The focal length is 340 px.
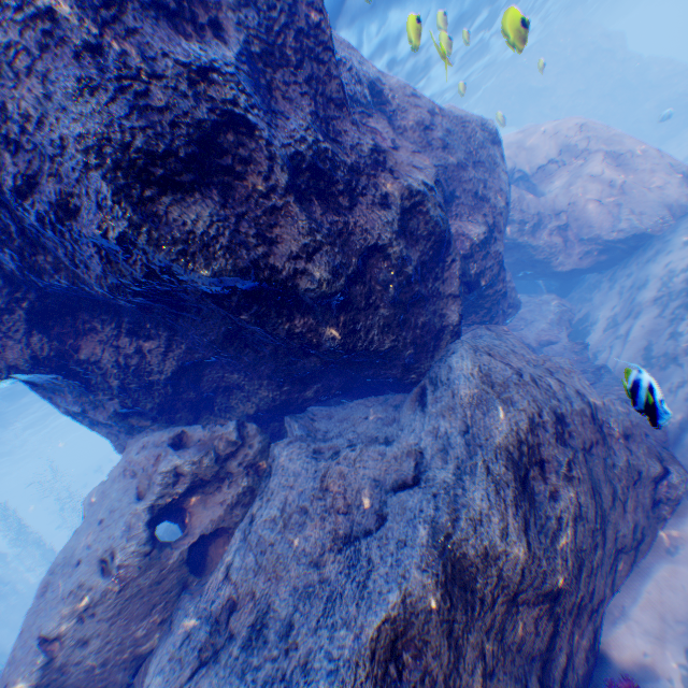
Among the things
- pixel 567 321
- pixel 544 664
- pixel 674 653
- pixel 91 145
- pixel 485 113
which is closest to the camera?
pixel 91 145

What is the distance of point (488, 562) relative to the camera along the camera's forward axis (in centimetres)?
325

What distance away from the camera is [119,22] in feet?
8.42

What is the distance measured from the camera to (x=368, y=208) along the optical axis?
4012 mm

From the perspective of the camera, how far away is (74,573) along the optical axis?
14.5 ft

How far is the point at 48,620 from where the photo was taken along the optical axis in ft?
13.9

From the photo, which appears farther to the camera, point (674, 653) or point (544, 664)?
point (674, 653)

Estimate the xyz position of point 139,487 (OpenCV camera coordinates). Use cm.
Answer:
(-286, 200, 480)

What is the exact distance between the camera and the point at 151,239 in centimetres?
274

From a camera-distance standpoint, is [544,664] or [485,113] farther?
[485,113]

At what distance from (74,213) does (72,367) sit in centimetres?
265

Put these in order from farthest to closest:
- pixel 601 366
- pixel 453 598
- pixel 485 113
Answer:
pixel 485 113 → pixel 601 366 → pixel 453 598

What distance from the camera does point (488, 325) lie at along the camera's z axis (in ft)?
25.6

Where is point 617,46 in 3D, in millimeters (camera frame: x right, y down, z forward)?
(22256, -24180, 27984)

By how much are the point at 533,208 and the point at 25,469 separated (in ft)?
266

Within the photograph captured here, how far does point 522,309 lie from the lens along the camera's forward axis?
39.0 feet

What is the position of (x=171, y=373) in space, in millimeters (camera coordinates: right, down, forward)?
(-2429, 416, 4844)

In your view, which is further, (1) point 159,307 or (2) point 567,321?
(2) point 567,321

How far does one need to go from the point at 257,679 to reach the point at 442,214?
5.47m

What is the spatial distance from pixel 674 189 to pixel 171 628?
48.6ft

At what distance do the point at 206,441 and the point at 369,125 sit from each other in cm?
558

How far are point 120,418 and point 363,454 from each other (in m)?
3.93

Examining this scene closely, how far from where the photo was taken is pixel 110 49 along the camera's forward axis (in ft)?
8.30
